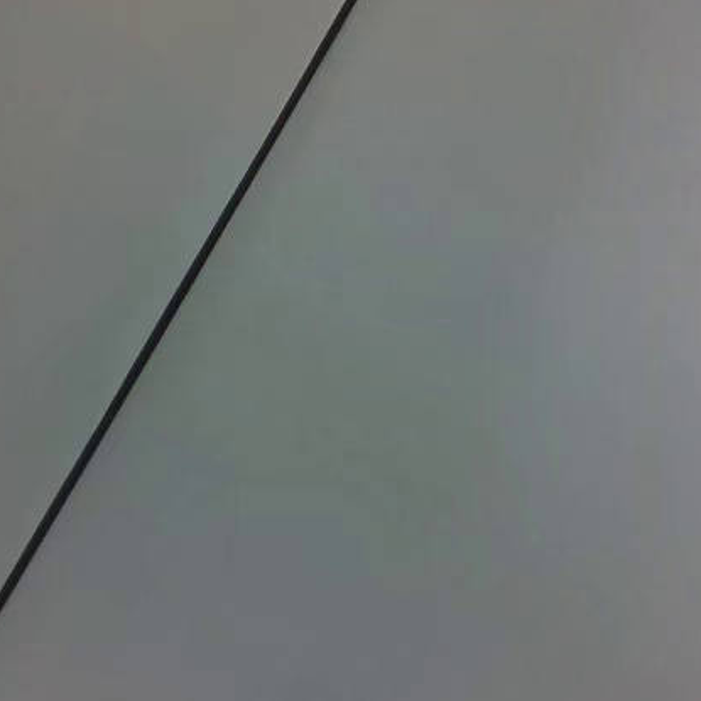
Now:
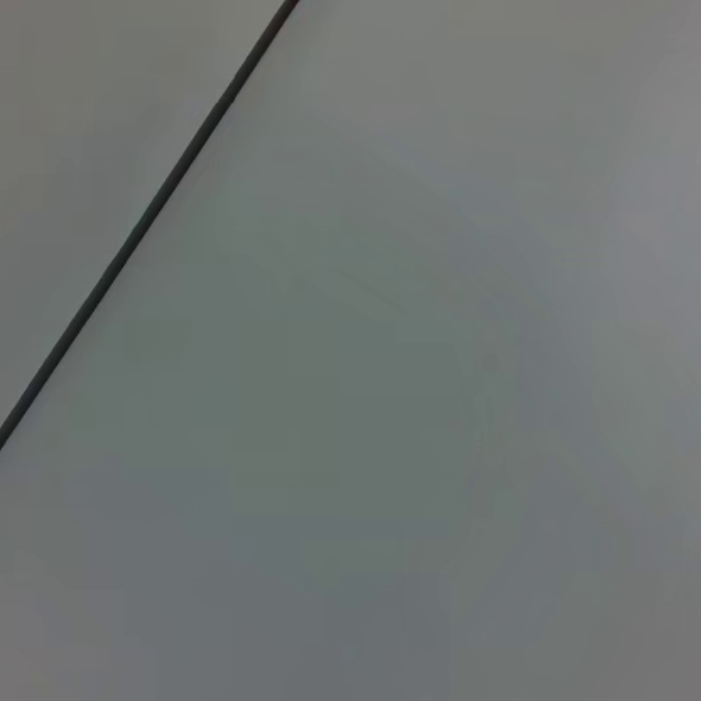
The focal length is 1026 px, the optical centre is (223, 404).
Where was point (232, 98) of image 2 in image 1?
[190, 284]
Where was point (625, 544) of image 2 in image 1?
[572, 663]
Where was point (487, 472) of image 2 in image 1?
[441, 604]
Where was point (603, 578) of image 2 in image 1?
[555, 696]
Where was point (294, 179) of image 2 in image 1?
[250, 352]
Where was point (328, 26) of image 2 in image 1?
[271, 216]
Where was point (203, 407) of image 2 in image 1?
[181, 564]
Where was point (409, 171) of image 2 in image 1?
[351, 338]
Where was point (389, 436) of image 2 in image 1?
[351, 578]
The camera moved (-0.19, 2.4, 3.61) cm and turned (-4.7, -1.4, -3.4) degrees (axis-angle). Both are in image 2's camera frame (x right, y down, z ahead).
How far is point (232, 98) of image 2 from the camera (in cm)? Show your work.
In image 1: (190, 284)
Lens distortion: small
With the camera's turn undone = (190, 284) rotated by (4.7, 1.4, 3.4) degrees = (225, 197)
Disparity in y = 197 − 98 = 99 px
Pixels from centre = 197 − 404 = -207 px
Depth = (focal length × move down − pixels from centre × move ahead) ÷ disparity = (1026 × 2.4 − (-207) × 3.61) ÷ 99 = (2462.4 − (-747.27)) ÷ 99 = 3209.67 ÷ 99 = 32.4 cm
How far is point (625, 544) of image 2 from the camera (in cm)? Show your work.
In image 1: (572, 663)
Lens distortion: small
With the camera's turn undone = (572, 663) rotated by (4.7, 1.4, 3.4) degrees = (580, 598)
Disparity in y = 598 − 544 = 54 px
Pixels from centre = 598 − 404 = 194 px
Depth = (focal length × move down − pixels from centre × move ahead) ÷ disparity = (1026 × 2.4 − 194 × 3.61) ÷ 54 = (2462.4 − 700.34) ÷ 54 = 1762.06 ÷ 54 = 32.6 cm
